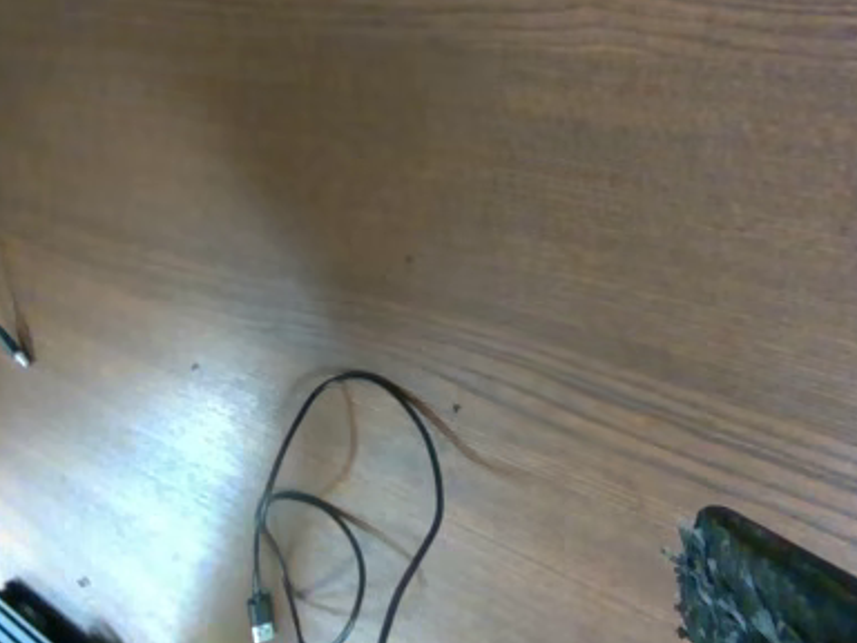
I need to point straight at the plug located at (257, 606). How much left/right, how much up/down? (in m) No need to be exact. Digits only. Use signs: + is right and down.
-0.06, 0.31
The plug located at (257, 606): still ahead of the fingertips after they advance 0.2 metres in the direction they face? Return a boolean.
true
